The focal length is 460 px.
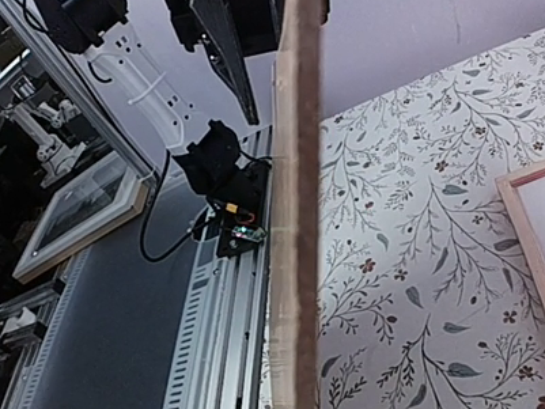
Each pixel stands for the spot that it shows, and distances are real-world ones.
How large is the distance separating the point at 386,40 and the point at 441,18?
4.04 inches

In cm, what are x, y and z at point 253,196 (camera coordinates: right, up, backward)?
(-2.8, 1.2, -69.4)

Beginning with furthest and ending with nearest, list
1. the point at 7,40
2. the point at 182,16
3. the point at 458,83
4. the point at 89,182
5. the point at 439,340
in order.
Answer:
the point at 89,182, the point at 7,40, the point at 458,83, the point at 439,340, the point at 182,16

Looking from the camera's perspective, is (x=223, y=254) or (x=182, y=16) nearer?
(x=182, y=16)

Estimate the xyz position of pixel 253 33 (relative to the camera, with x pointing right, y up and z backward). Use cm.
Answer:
(-1.3, 11.1, -28.7)

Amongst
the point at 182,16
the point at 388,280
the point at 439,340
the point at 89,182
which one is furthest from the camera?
the point at 89,182

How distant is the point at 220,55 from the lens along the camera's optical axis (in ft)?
0.806

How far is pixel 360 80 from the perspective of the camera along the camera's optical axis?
797 millimetres

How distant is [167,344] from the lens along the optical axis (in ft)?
1.961

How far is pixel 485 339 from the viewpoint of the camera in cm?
37.1

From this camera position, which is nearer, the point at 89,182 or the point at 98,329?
the point at 98,329

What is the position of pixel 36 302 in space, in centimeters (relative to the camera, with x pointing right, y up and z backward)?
(-50.5, -20.7, -88.7)

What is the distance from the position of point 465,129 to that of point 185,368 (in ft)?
1.565

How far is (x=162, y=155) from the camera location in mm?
941

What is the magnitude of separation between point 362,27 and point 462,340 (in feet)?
1.797

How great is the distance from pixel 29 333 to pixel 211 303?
46.4cm

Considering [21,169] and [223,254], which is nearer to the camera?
[223,254]

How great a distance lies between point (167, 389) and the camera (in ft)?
1.762

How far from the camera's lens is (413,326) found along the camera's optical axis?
42.4 cm

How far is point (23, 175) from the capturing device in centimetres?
326.5

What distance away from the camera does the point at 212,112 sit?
0.862 metres

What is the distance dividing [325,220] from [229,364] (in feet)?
0.729

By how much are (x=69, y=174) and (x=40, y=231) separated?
274 mm
